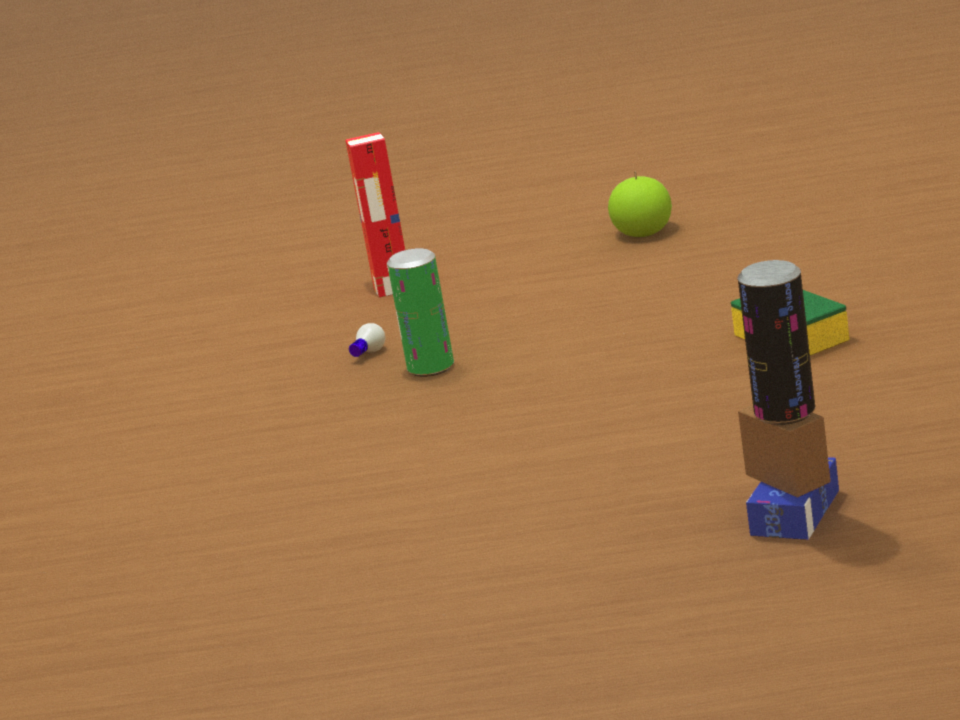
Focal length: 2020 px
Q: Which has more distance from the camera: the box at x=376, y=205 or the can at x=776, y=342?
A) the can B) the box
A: B
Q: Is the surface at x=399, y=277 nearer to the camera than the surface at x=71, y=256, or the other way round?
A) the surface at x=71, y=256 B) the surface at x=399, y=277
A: B
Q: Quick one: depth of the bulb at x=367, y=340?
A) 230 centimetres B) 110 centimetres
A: A
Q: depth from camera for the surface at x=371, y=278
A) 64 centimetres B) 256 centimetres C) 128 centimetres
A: B
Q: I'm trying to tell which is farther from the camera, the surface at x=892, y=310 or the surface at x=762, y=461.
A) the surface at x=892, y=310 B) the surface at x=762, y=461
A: A
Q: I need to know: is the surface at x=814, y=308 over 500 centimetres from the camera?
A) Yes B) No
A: B
